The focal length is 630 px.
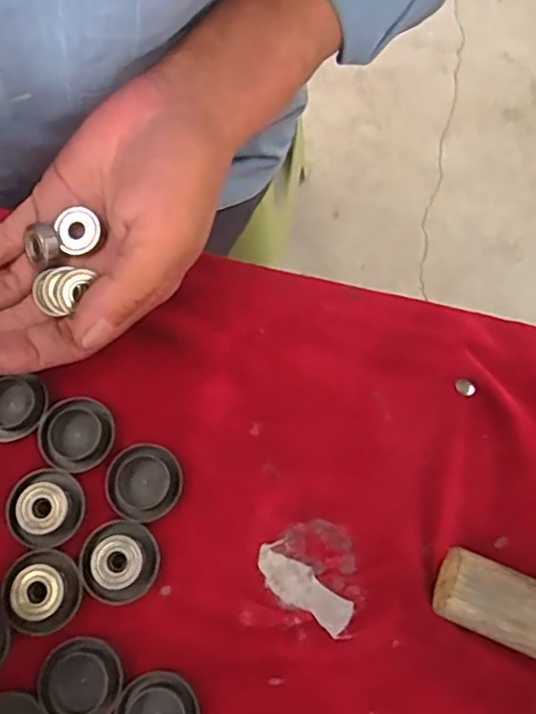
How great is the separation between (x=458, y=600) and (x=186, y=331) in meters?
0.17

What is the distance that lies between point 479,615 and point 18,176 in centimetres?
32.3

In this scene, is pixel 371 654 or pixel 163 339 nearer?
pixel 371 654

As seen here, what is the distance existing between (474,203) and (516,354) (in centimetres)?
88.3

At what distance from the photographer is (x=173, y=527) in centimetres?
28.2

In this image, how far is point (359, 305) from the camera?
316 millimetres

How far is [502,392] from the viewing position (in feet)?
0.98

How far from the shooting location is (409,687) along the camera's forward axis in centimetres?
26.7

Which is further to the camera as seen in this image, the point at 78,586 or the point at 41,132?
the point at 41,132

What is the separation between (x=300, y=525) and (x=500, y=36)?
131.1 centimetres

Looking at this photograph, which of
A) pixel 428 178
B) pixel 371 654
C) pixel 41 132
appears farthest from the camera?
pixel 428 178

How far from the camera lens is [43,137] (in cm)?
33.4

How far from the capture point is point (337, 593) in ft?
0.91

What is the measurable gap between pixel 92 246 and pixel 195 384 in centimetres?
7.9

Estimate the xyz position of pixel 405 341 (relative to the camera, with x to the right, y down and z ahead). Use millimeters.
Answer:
(67, -8, 309)

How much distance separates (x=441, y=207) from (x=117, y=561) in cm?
98.5

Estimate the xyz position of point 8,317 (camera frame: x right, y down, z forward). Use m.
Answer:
(-0.119, -0.018, 0.290)

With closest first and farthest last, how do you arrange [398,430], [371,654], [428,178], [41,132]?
[371,654] < [398,430] < [41,132] < [428,178]

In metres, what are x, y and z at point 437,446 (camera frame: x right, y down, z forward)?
(0.079, 0.042, 0.296)

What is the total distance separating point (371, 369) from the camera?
1.004ft

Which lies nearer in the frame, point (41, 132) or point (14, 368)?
point (14, 368)

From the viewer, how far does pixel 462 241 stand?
1.10m

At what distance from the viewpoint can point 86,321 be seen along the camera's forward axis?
0.26 metres
